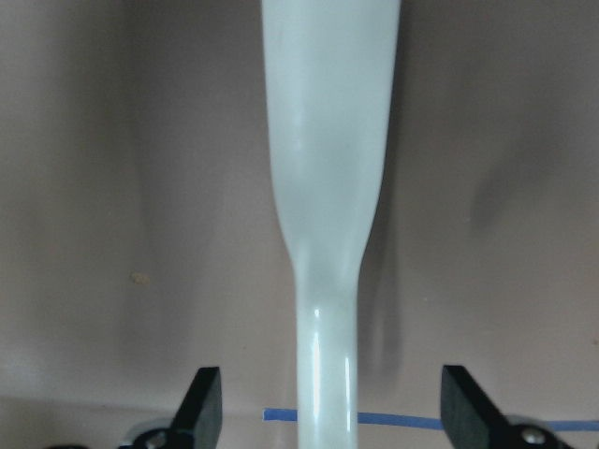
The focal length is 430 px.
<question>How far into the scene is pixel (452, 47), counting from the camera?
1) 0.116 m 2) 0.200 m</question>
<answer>2</answer>
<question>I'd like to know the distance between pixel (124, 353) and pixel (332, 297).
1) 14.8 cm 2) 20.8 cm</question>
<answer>1</answer>
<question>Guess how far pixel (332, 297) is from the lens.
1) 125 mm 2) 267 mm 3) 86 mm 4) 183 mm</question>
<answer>4</answer>
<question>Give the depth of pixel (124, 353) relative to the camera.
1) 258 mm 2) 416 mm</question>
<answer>1</answer>
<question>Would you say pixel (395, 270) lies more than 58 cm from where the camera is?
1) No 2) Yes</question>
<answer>1</answer>
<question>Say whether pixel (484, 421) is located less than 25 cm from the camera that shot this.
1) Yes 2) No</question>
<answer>1</answer>
